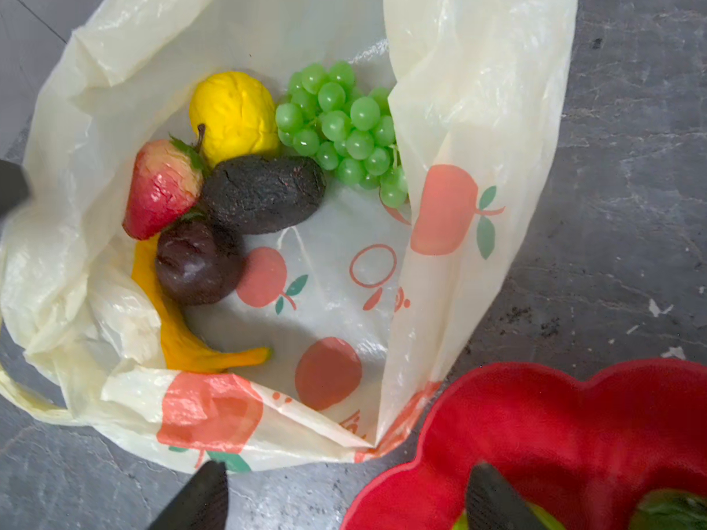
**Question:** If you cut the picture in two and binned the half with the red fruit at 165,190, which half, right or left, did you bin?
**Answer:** left

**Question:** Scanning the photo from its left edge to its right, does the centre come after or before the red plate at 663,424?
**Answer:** before

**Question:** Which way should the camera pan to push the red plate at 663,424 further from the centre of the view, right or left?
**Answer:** left

